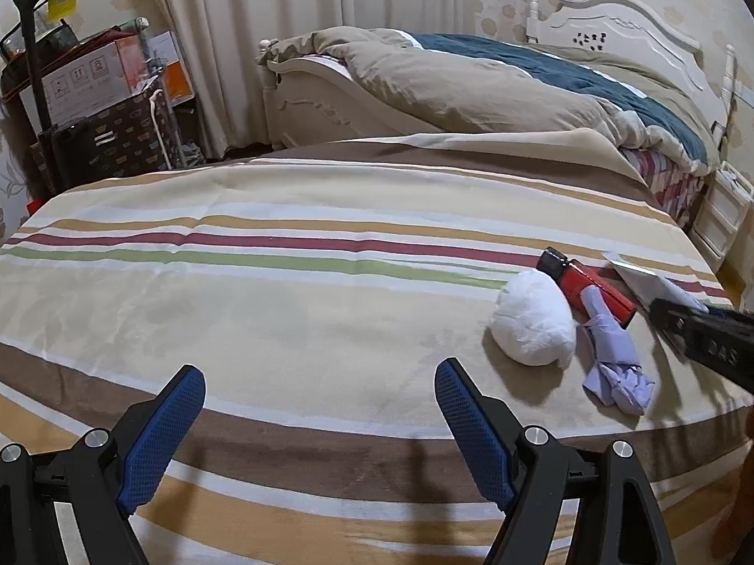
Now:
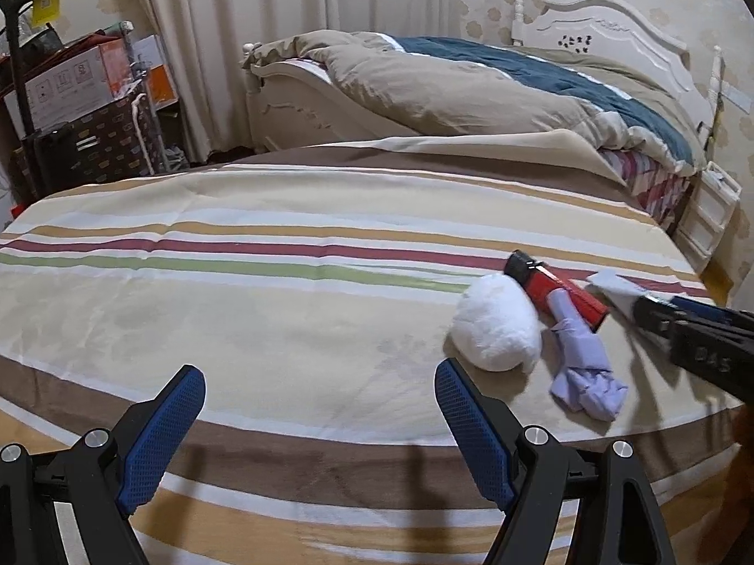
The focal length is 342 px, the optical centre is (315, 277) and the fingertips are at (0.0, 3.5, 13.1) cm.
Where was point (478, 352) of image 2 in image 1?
[519, 346]
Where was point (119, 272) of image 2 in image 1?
[148, 266]
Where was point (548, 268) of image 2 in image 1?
[579, 265]
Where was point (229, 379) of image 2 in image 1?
[271, 375]
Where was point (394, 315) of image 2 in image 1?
[435, 310]
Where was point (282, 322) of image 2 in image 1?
[323, 316]
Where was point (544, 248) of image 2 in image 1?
[572, 246]
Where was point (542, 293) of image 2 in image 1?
[575, 290]
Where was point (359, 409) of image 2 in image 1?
[403, 404]
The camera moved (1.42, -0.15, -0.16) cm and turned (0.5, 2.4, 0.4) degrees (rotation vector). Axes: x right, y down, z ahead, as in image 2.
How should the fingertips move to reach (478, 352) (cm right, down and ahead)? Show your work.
In image 1: (519, 346)
Lens distortion: too large to triangulate
Estimated depth ≈ 13.5 cm
Right of the camera ≈ 7.1 cm
Down from the camera ≈ 3.3 cm
From the fingertips = (right, down, depth) - fingertips = (7.1, 3.3, 13.5) - (0.0, 3.5, 13.1) = (7.1, -0.2, 0.4) cm
Between the fingers? no
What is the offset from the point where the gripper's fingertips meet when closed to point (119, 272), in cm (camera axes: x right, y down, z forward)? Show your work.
In image 1: (148, 266)
Lens distortion: too large to triangulate
Estimated depth ≈ 21.3 cm
Right of the camera ≈ -13.9 cm
Down from the camera ≈ -0.4 cm
From the fingertips = (right, down, depth) - fingertips = (-13.9, -0.4, 21.3) - (0.0, 3.5, 13.1) = (-13.9, -3.9, 8.2) cm
Between the fingers? no
